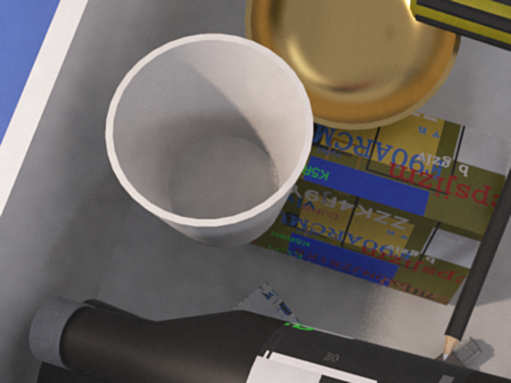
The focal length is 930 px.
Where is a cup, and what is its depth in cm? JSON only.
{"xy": [211, 136], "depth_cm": 48.9}
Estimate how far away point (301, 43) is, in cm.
51.6
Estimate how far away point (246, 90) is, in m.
0.45
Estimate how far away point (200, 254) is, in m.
0.59
